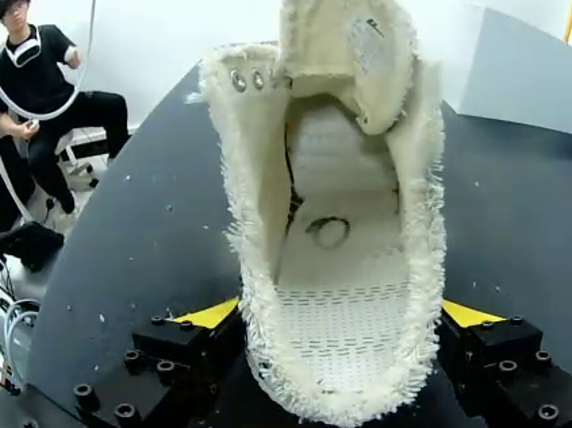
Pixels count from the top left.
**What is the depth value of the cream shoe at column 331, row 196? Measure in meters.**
0.170

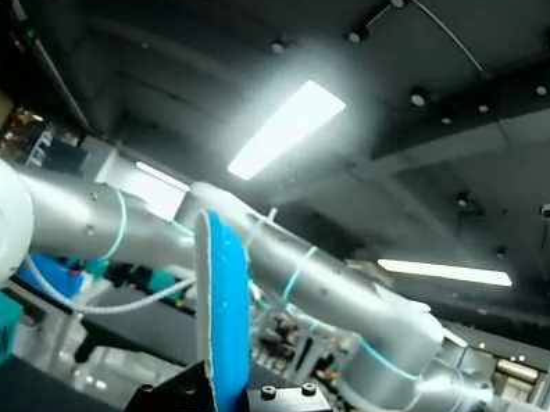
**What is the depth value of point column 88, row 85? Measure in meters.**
3.251

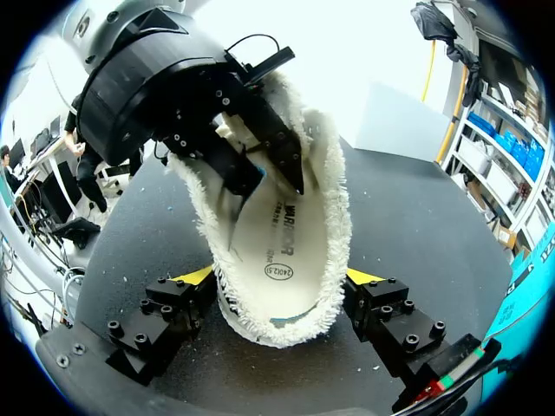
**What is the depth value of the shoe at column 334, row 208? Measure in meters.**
0.095

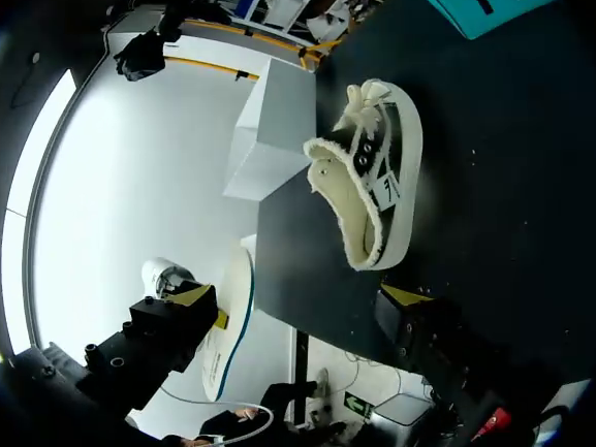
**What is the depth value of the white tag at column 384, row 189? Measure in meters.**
0.215

